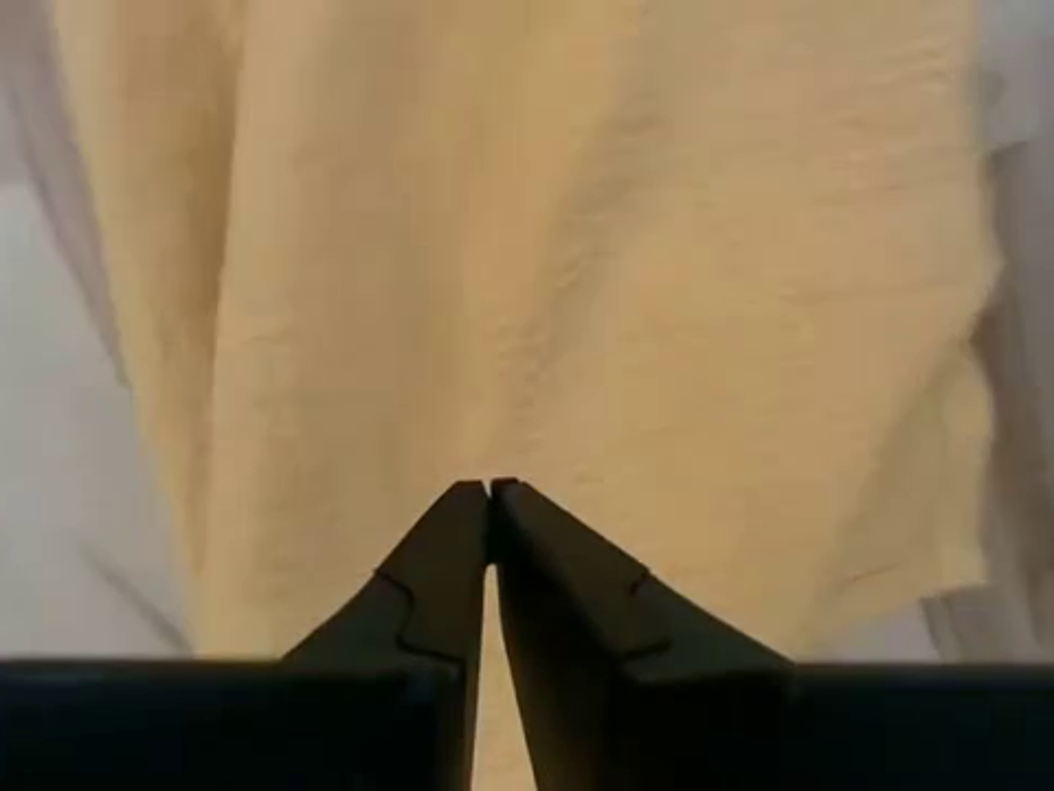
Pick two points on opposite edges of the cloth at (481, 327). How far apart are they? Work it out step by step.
Real size ≈ 23.6 cm
Opposite edges: (119, 327), (969, 327)
Size in the image = 969 - 119 = 850 px
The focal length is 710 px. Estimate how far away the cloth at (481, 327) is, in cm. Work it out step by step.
Distance from the camera = focal length · real size / size in the image = 710 · 23.6 / 850 = 19.7 cm
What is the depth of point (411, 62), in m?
0.175
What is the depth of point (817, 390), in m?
0.201
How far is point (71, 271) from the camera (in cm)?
17.3
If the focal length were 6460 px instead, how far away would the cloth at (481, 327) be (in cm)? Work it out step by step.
Distance from the camera = focal length · real size / size in the image = 6460 · 23.6 / 850 = 179.4 cm
